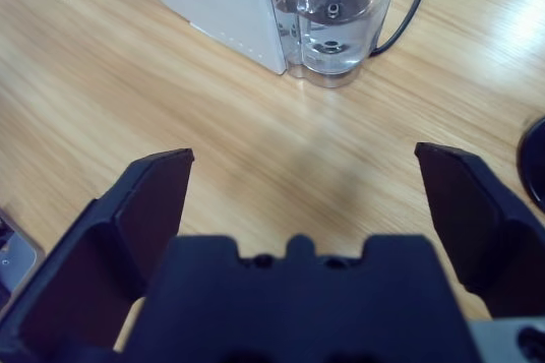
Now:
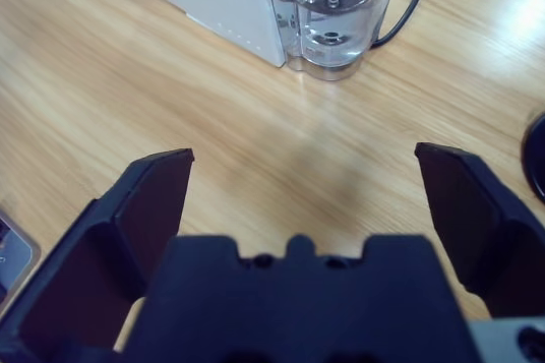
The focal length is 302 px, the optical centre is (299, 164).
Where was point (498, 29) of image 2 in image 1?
[494, 39]
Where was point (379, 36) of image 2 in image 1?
[378, 44]
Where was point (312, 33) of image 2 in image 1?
[312, 41]
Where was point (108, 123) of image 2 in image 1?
[112, 128]
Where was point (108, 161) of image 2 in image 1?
[111, 165]
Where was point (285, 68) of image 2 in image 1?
[286, 75]
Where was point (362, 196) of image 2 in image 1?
[361, 201]
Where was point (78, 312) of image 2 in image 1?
on the gripper
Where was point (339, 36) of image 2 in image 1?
[338, 44]
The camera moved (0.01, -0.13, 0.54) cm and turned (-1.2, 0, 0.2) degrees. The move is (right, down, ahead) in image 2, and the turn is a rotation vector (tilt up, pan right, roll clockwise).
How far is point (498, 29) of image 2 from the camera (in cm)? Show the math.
Same point in image 1: (494, 39)
Lens distortion: small
Without the rotation = (494, 39) rotated by (1.2, 0, -0.2) degrees = (495, 31)
Shift in x = 495 - 498 = -3 px, too small to triangulate
Depth by eye ≈ 29.5 cm
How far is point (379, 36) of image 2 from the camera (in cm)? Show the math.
Same point in image 1: (378, 44)
Lens distortion: small
Without the rotation = (378, 44) rotated by (1.2, 0, -0.2) degrees = (378, 36)
Shift in x = 378 - 379 = -1 px, too small to triangulate
Depth by eye ≈ 30.3 cm
